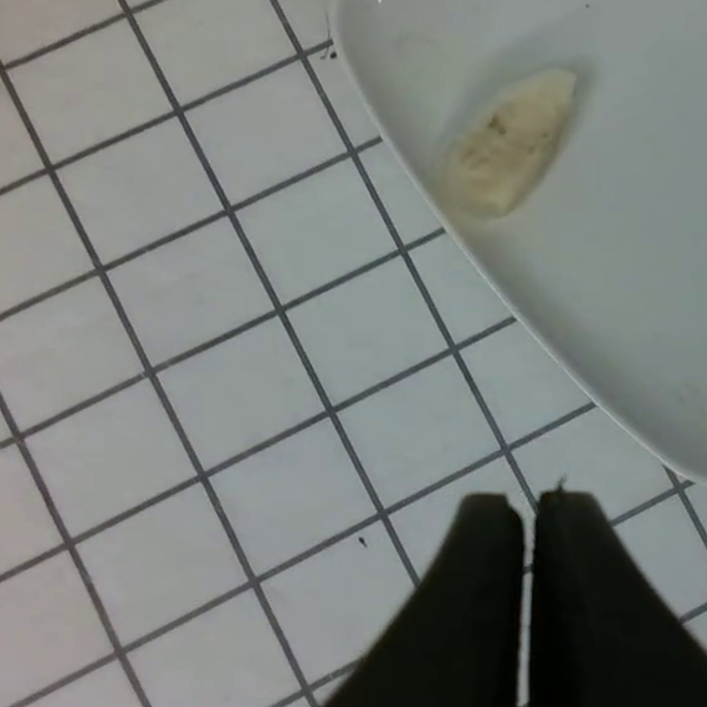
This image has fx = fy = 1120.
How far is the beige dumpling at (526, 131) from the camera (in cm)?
37.6
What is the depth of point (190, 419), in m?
0.381
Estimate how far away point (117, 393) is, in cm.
38.1
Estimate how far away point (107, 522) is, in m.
0.375
